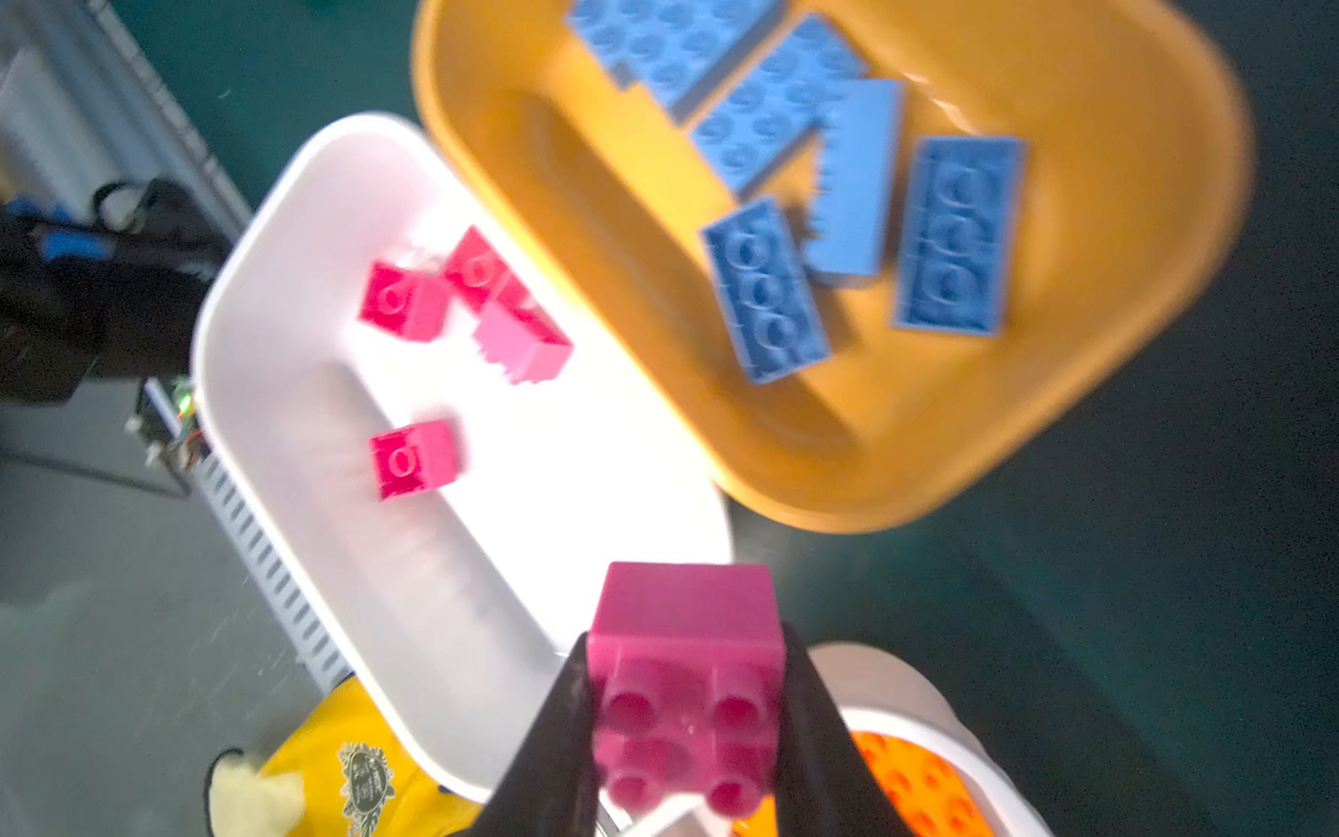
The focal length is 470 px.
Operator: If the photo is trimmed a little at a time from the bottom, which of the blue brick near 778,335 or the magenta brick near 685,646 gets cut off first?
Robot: the magenta brick
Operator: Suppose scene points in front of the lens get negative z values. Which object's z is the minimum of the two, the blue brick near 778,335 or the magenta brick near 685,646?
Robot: the blue brick
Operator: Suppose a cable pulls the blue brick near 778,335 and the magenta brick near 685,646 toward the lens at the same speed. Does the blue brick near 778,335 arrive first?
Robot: no
